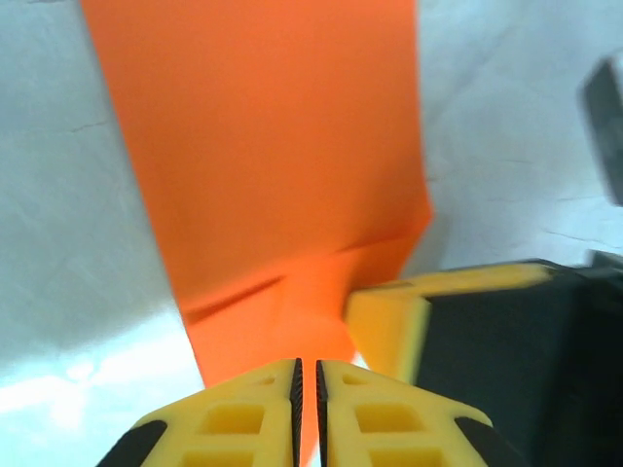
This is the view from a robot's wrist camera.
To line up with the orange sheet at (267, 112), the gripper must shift left.
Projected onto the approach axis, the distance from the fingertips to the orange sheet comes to 4.9 centimetres.
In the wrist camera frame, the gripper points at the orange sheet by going up.
